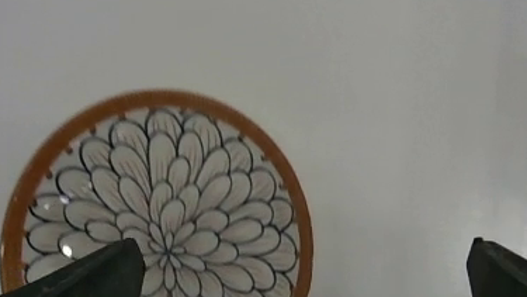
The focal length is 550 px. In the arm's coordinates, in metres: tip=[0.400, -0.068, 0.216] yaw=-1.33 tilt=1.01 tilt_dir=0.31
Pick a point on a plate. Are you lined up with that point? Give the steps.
Plate: pixel (170, 171)
Where the gripper would land if lowered vertically: (352, 256)
Error right in the picture ≈ -0.120 m
Error up in the picture ≈ 0.057 m
Picture right, in the arm's axes = (cos(yaw), sin(yaw)) = (cos(-1.33), sin(-1.33)) = (0.238, -0.971)
Picture up, in the arm's axes = (-sin(yaw), cos(yaw)) = (0.971, 0.238)
Move = error right × picture right + error up × picture up = -0.120 × (0.238, -0.971) + 0.057 × (0.971, 0.238) = (0.027, 0.130) m
Target = tip + move = (0.400, -0.068) + (0.027, 0.130) = (0.427, 0.062) m
Distance to move = √(0.027² + 0.130²) = 0.133 m
Lined up (within 0.02 m)? 0.133 ≥ 0.02, so no
